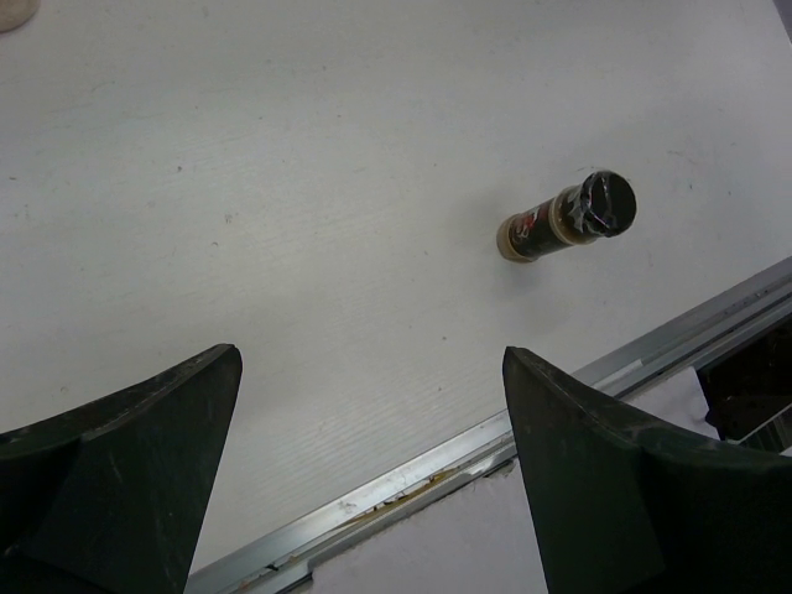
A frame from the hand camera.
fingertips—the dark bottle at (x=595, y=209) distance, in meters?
About 0.206 metres.

